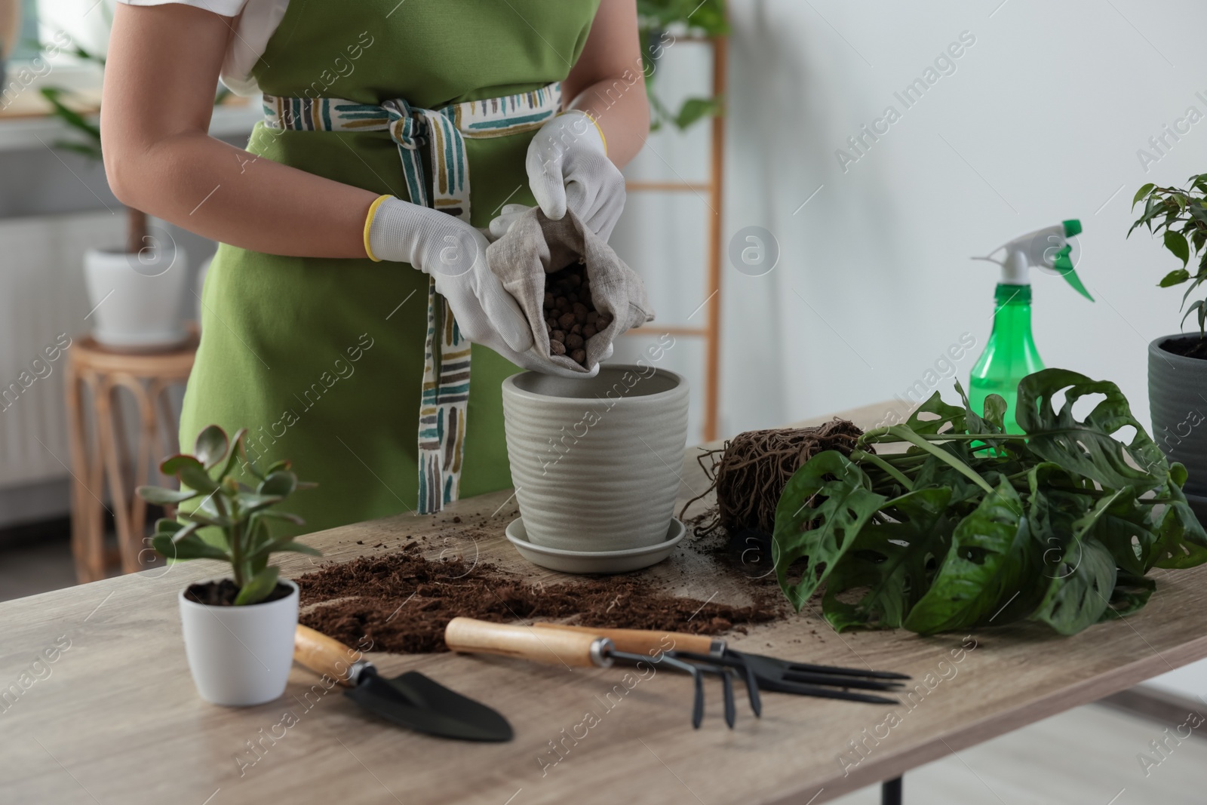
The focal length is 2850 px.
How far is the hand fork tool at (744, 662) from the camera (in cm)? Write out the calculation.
Opposite edges: (534, 622), (895, 691)
Physical size parallel to the image plane ≈ 28.6 cm
Apparent size = √((895 - 534)² + (691 - 622)²) = 368 px
Depth = focal length × physical size / apparent size = 2850 × 28.6 / 368 = 221.5 cm
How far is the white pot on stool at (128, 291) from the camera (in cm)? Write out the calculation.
Opposite edges: (84, 276), (186, 276)
Physical size parallel to the image plane ≈ 18.1 cm
Apparent size = 186 - 84 = 102 px
Depth = focal length × physical size / apparent size = 2850 × 18.1 / 102 = 505.7 cm
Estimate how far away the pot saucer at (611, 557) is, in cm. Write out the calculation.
Opposite edges: (506, 536), (683, 536)
Physical size parallel to the image plane ≈ 15.2 cm
Apparent size = 683 - 506 = 177 px
Depth = focal length × physical size / apparent size = 2850 × 15.2 / 177 = 244.7 cm
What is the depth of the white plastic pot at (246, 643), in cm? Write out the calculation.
Opposite edges: (280, 580), (280, 696)
Physical size parallel to the image plane ≈ 8.9 cm
Apparent size = 696 - 580 = 116 px
Depth = focal length × physical size / apparent size = 2850 × 8.9 / 116 = 218.7 cm
